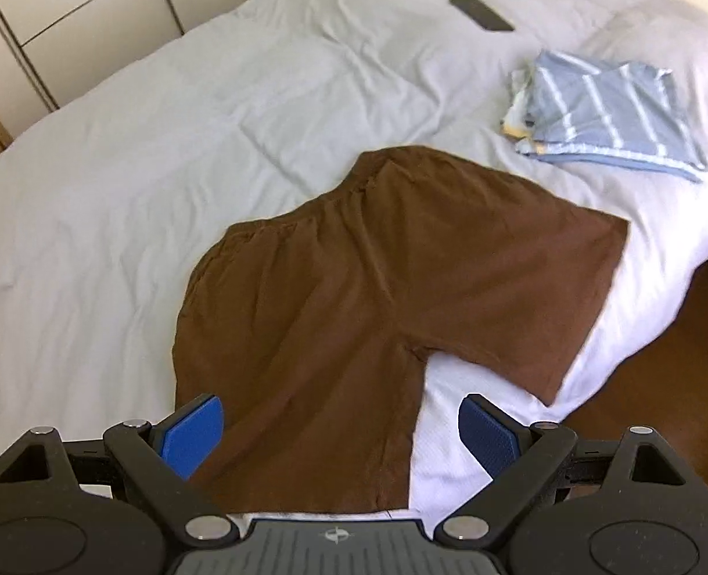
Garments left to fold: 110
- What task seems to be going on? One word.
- Folding
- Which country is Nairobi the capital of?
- Kenya
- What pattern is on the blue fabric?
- White stripes
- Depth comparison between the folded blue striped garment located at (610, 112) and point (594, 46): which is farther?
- Point (594, 46), I'd say.
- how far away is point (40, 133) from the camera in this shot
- The camera is 999 millimeters from point (40, 133).
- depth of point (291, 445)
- Depth: 386 millimeters.
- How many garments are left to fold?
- 110 garments
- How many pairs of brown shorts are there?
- One pair
